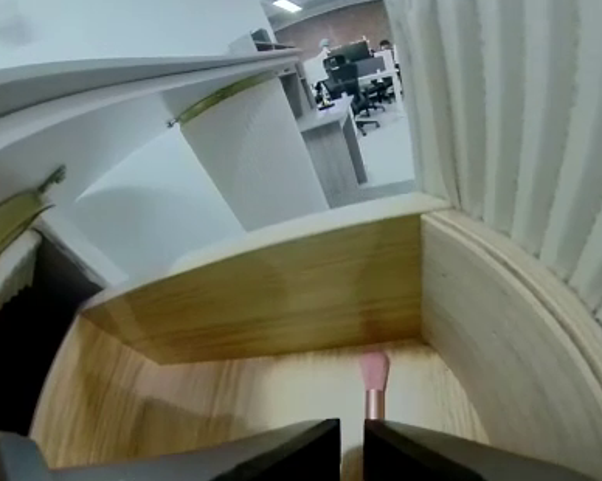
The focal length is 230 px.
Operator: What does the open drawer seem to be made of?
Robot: Light-coloured wood
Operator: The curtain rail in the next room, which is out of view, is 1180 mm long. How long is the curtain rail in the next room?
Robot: 1180 mm
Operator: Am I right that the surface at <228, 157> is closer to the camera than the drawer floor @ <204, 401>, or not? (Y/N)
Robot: N
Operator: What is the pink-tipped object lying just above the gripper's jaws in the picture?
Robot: It looks like a makeup brush with a pink tip.
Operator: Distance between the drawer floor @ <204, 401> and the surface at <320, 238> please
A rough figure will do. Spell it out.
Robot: one hundred seventy-four millimetres
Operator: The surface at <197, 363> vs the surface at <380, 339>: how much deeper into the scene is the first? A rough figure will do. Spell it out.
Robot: sixty-seven millimetres
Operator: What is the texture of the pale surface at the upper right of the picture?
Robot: It has raised ridges running along it, with grooves between them.
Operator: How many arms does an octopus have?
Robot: Eight
